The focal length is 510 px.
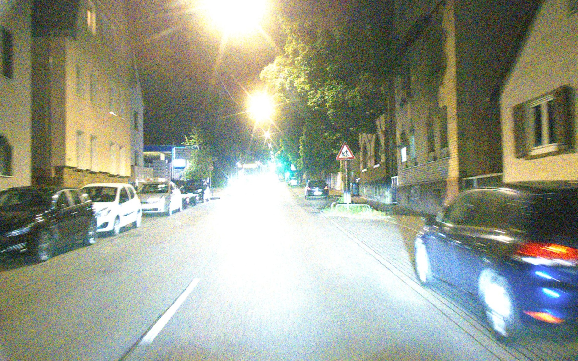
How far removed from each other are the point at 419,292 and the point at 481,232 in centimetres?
181

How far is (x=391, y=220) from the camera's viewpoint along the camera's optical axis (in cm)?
1808

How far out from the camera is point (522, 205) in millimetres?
4858

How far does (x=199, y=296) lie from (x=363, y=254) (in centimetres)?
458

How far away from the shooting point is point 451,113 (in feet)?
57.8

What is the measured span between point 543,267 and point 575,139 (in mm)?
7312

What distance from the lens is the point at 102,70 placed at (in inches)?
998

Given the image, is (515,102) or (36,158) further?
(36,158)

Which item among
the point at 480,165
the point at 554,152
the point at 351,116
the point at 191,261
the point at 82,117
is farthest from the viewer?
the point at 82,117

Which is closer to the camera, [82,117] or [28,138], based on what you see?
[28,138]

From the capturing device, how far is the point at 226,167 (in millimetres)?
68029

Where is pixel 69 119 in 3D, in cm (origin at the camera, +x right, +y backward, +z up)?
(-914, -2117, 240)

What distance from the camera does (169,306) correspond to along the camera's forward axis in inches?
252

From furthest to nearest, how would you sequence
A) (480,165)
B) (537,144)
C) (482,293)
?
(480,165)
(537,144)
(482,293)

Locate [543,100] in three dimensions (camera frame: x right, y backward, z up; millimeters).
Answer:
(5994, -11915, 1798)

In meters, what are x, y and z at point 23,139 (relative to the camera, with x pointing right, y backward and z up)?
(-8.98, -17.25, 1.33)

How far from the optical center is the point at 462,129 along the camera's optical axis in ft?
55.5

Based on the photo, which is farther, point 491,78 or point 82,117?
point 82,117

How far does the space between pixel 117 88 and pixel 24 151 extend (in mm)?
11114

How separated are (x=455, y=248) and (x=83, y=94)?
20.9 m

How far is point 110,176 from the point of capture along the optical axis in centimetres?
2640

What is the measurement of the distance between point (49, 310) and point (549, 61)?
10971 millimetres

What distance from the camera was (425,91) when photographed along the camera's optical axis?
20.8 meters
